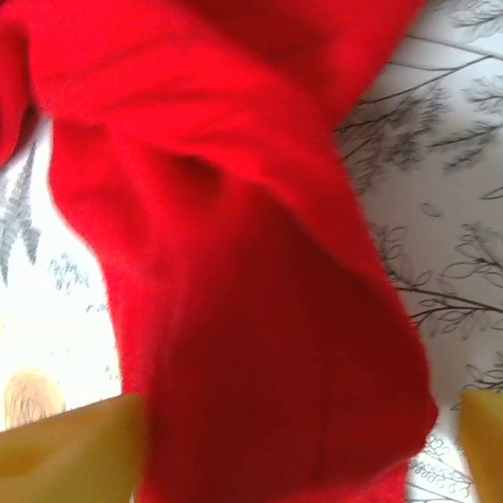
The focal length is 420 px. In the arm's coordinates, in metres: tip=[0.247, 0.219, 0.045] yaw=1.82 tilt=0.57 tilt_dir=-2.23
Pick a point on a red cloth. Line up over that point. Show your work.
Red cloth: at (269, 346)
Going straight down, the gripper lands at: (302, 411)
Gap right in the picture ~ -0.004 m
Gap up in the picture ~ 0.017 m
Picture right, in the arm's axes = (cos(yaw), sin(yaw)) = (cos(1.82), sin(1.82)) = (-0.247, 0.969)
Picture up, in the arm's axes = (-sin(yaw), cos(yaw)) = (-0.969, -0.247)
Move = gap right * picture right + gap up * picture up = -0.004 * (-0.247, 0.969) + 0.017 * (-0.969, -0.247) = (-0.015, -0.008) m
New position = tip + move = (0.247, 0.219) + (-0.015, -0.008) = (0.232, 0.211) m
Distance to move = sqrt((-0.015)**2 + (-0.008)**2) = 0.017 m
Lined up already (within 0.02 m)? 0.017 < 0.02, so yes
